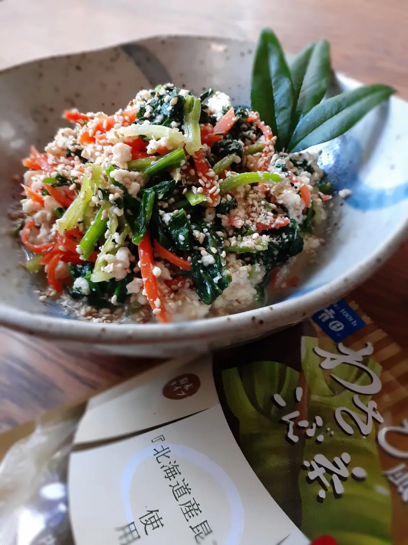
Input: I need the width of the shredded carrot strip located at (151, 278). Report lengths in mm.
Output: 5 mm
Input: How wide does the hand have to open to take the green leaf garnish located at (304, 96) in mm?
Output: 50 mm
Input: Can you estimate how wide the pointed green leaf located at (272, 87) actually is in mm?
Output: 18 mm
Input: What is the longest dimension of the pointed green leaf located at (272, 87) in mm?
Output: 52 mm
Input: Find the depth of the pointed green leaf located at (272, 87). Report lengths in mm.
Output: 264 mm
